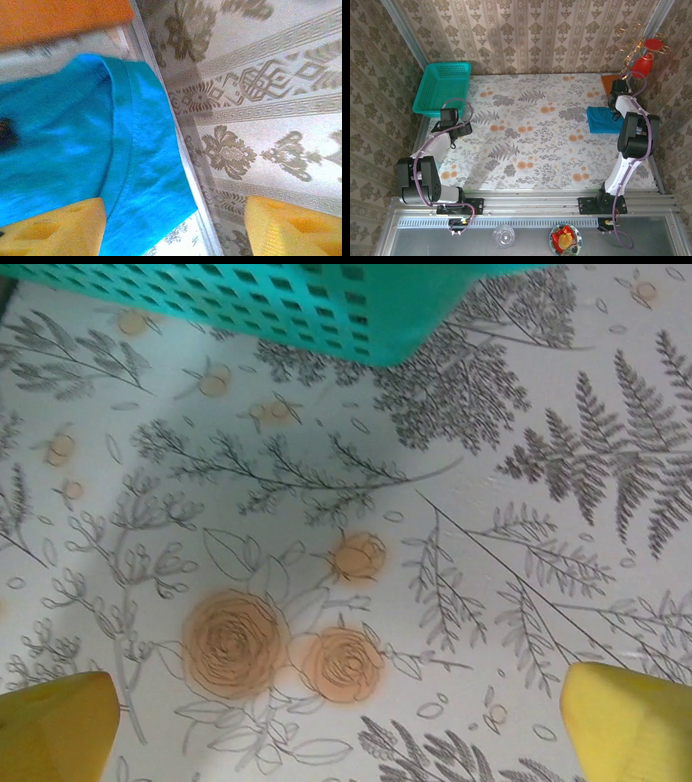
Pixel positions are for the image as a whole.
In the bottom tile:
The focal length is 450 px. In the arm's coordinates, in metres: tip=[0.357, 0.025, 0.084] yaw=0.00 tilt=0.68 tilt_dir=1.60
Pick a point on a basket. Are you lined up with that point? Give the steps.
Basket: pixel (303, 293)
Where the gripper would land if lowered straight down: (342, 666)
Error right in the picture ~ -0.008 m
Error up in the picture ~ 0.107 m
Picture right, in the arm's axes = (cos(yaw), sin(yaw)) = (cos(0.00), sin(0.00)) = (1.000, 0.000)
Picture up, in the arm's axes = (-sin(yaw), cos(yaw)) = (0.000, 1.000)
Move = error right * picture right + error up * picture up = -0.008 * (1.000, 0.000) + 0.107 * (0.000, 1.000) = (-0.008, 0.107) m
New position = tip + move = (0.357, 0.025) + (-0.008, 0.107) = (0.349, 0.132) m
Distance to move = sqrt((-0.008)**2 + 0.107**2) = 0.107 m
Lined up (within 0.02 m)? 0.107 >= 0.02, so no
